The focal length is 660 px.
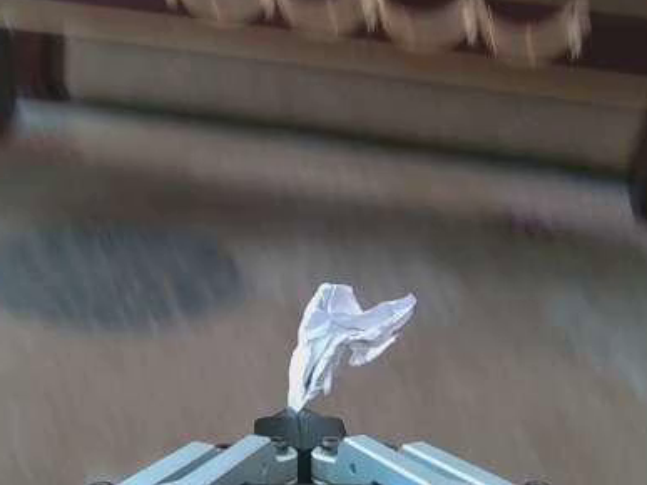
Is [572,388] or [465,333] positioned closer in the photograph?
[572,388]

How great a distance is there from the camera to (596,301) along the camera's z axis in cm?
100.6

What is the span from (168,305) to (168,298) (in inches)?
0.69

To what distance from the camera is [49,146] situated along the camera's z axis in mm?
1462

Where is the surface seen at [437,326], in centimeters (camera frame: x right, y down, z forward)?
(14.2, 10.7, 84.0)

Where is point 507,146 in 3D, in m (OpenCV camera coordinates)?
(0.509, -0.267, 1.900)

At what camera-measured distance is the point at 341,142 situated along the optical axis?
194.2 centimetres

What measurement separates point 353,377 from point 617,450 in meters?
0.26

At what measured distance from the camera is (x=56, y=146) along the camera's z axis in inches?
58.00

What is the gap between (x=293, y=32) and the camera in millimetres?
721

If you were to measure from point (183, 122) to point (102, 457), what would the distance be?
4.983 feet

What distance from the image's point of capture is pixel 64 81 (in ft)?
6.02

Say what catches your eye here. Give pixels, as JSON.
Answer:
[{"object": "crumpled white paper scrap", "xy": [343, 331]}]

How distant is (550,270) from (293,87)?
3.184ft

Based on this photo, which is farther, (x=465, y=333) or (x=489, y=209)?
(x=489, y=209)

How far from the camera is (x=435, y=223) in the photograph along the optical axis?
130.3cm

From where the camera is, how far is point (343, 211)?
1.28 m

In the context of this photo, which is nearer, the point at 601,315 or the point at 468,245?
the point at 601,315
